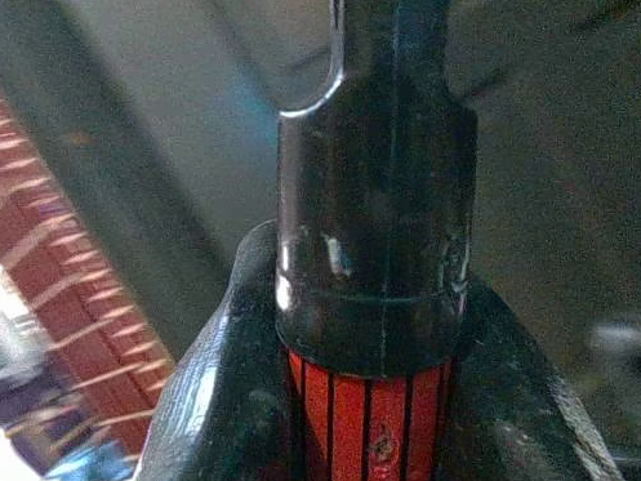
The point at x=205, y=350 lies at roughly 0.063 metres from the camera.
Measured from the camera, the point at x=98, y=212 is 0.518 metres away.
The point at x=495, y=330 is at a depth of 0.066 metres.
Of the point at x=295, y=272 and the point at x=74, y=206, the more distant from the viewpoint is the point at x=74, y=206.
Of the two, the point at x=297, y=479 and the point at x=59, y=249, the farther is the point at x=59, y=249.
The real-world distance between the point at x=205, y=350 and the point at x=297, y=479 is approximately 0.019 metres.
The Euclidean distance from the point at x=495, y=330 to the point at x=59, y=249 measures 0.529 metres.
